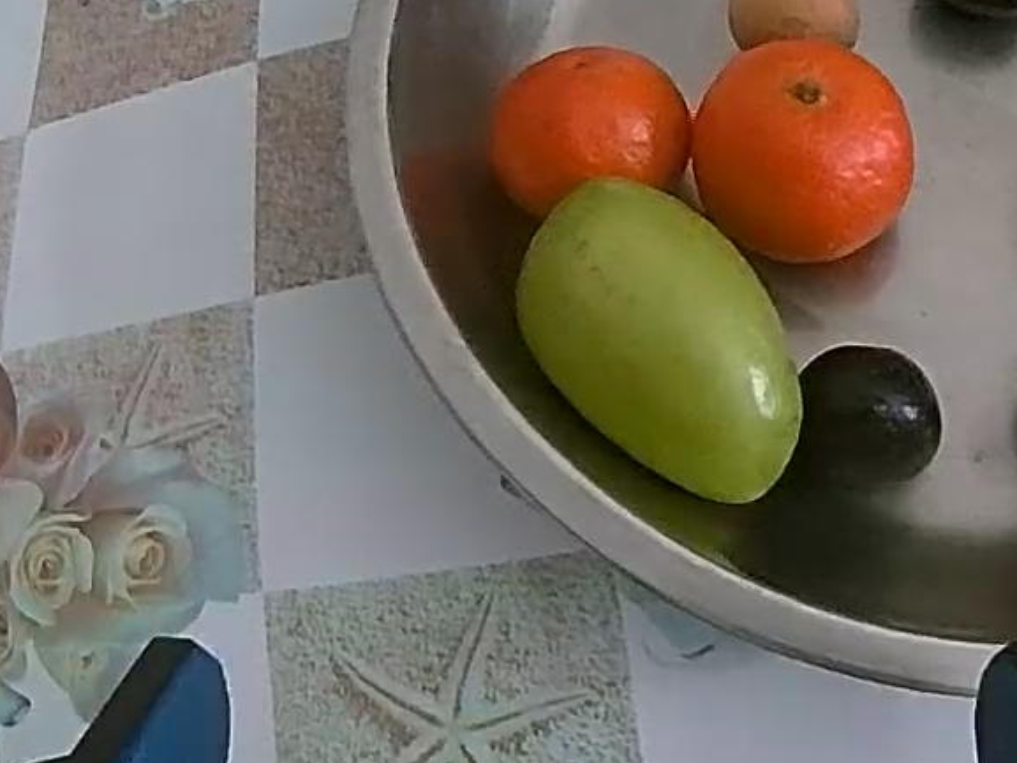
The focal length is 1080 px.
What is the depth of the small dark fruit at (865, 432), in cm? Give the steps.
Actual size ≈ 2.4 cm
Endpoints: (855, 492), (880, 348)
Size in pixels = √((880 − 855)² + (492 − 348)²) = 146 px
Depth = focal length × actual size / size in pixels = 1080 × 2.4 / 146 = 17.8 cm
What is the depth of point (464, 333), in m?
0.17
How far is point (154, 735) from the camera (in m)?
0.09
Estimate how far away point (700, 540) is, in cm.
15.9
